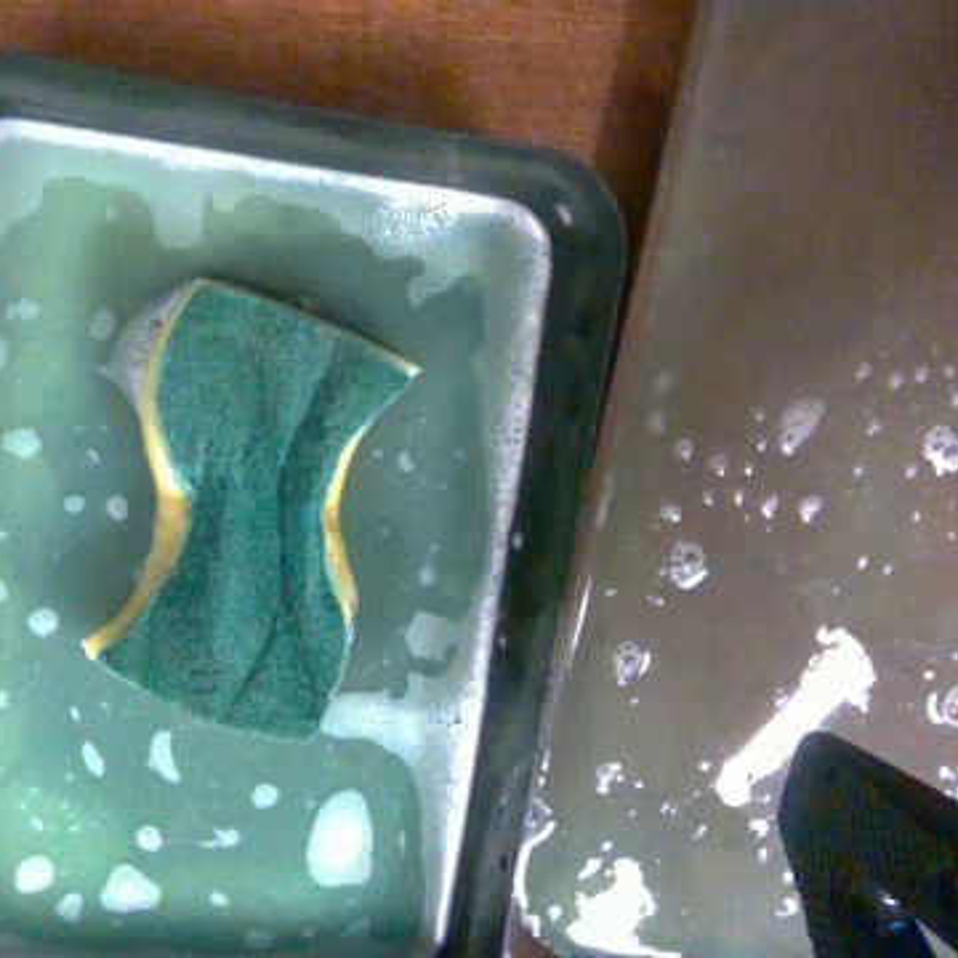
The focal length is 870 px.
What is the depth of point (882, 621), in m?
0.307
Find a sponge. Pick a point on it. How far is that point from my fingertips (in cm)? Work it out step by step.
Where the fingertips would meet: at (358, 787), depth ≈ 9.5 cm
Sponge: at (259, 387), depth ≈ 23.2 cm
Ahead = object depth − fingertip depth = 23.2 − 9.5 = 13.7 cm
Right of the fingertips ≈ -2.8 cm
Down from the fingertips ≈ -5.9 cm
Distance = √(ahead² + right² + down²) = √(13.7² + (-2.8)² + (-5.9)²) = 15.2 cm
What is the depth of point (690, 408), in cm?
28.4
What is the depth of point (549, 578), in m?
0.266
